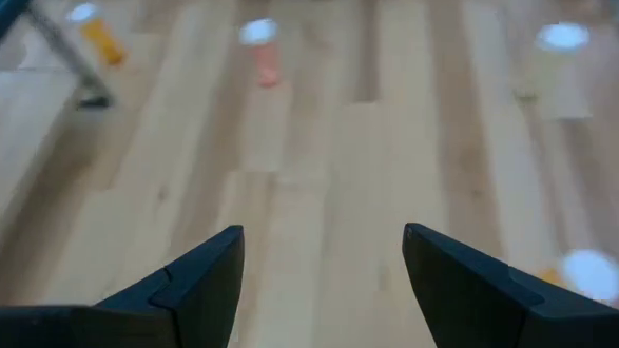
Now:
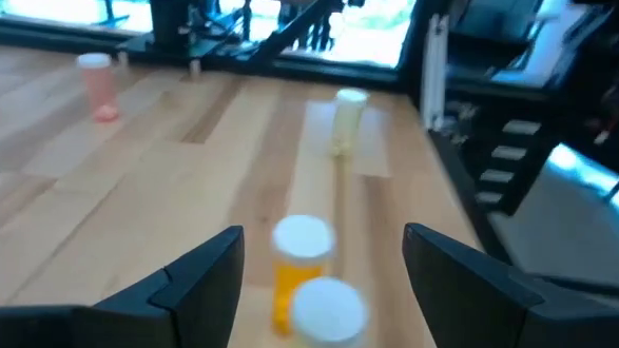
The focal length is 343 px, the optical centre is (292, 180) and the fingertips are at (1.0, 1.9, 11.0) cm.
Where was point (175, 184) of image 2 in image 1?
[378, 160]
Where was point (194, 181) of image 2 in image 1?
[394, 154]
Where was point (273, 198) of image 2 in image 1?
[478, 164]
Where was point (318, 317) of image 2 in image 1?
out of view
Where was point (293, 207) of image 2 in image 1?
[499, 173]
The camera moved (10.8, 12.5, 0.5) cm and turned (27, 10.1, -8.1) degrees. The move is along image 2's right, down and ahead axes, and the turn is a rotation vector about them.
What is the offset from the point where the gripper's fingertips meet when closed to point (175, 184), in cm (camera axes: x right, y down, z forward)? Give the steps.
In image 1: (378, 160)
Lens distortion: small
Corrected for the turn = (378, 160) rotated by (-27, -10.1, 8.1) degrees = (310, 338)
Parallax in y = 338 − 184 = 154 px
Pixels from centre = 338 − 180 = 158 px
Depth = (focal length × move down − pixels from centre × move ahead) / parallax = (343 × 12.5 − 158 × 0.5) / 154 = (4287.5 − 79) / 154 = 4208.5 / 154 = 27.3 cm
Right of the camera = (x − centre x) × depth / focal length = (175 − 292) × 27.3 / 343 = -9.3 cm
Down from the camera = (y − centre y) × depth / focal length = (184 − 180) × 27.3 / 343 = 0.3 cm
Offset = (right, down, depth) − fingertips = (-9.3, 0.3, 27.3) − (1.0, 1.9, 11.0) = (-10.3, -1.6, 16.3) cm
Would closing now pinch that exact spot? no
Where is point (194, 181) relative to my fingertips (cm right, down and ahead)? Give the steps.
In image 1: (394, 154)
Lens distortion: small
Corrected for the turn = (394, 154) rotated by (-27, -10.1, 8.1) degrees = (327, 333)
Parallax in y = 333 − 181 = 152 px
Pixels from centre = 333 − 180 = 153 px
Depth = (focal length × move down − pixels from centre × move ahead) / parallax = (343 × 12.5 − 153 × 0.5) / 152 = (4287.5 − 76.5) / 152 = 4211 / 152 = 27.7 cm
Right of the camera = (x − centre x) × depth / focal length = (194 − 292) × 27.7 / 343 = -7.9 cm
Down from the camera = (y − centre y) × depth / focal length = (181 − 180) × 27.7 / 343 = 0.1 cm
Offset = (right, down, depth) − fingertips = (-7.9, 0.1, 27.7) − (1.0, 1.9, 11.0) = (-8.9, -1.8, 16.7) cm
Would closing now pinch that exact spot? no
